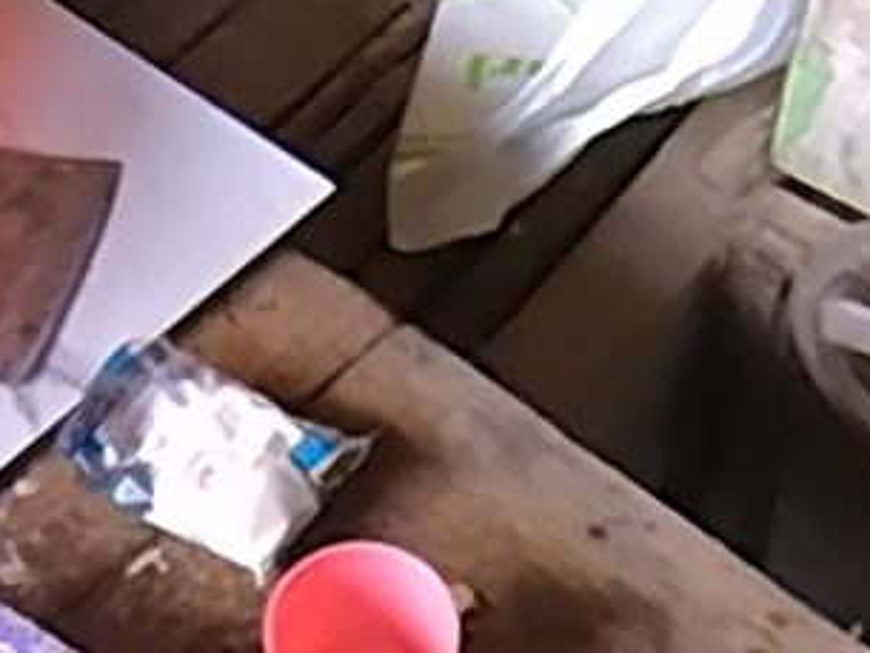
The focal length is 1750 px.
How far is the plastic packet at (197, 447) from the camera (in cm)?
80.0
